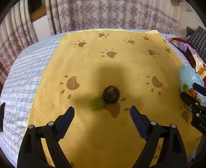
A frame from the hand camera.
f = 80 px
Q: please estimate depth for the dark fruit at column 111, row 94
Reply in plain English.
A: The dark fruit at column 111, row 94 lies at roughly 17 centimeters from the camera.
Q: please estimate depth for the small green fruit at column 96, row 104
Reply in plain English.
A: The small green fruit at column 96, row 104 lies at roughly 16 centimeters from the camera.
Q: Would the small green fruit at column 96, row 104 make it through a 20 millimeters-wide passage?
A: No
